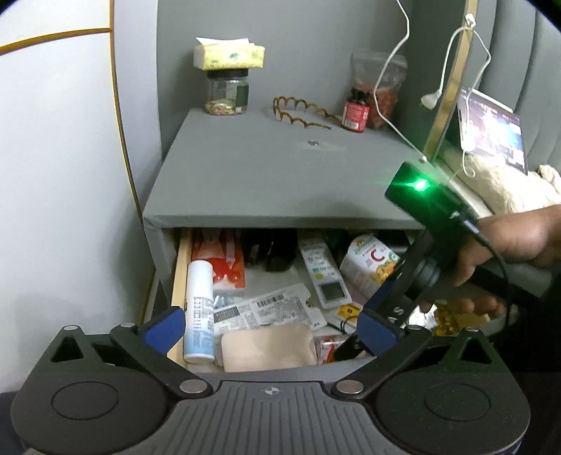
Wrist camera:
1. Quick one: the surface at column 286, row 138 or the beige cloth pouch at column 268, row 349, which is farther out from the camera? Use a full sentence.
Of the pair the beige cloth pouch at column 268, row 349 and the surface at column 286, row 138, the one farther out is the surface at column 286, row 138.
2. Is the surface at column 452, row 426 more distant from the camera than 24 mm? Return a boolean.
true
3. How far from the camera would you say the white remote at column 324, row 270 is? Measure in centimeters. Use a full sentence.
The depth of the white remote at column 324, row 270 is 40.0 cm.
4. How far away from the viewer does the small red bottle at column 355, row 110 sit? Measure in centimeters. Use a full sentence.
The small red bottle at column 355, row 110 lies at roughly 53.3 cm from the camera.
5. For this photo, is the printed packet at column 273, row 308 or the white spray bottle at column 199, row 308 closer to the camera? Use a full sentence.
Between the white spray bottle at column 199, row 308 and the printed packet at column 273, row 308, the nearer to the camera turns out to be the white spray bottle.
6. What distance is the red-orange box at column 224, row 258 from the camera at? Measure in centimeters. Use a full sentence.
The camera is separated from the red-orange box at column 224, row 258 by 38.4 cm.
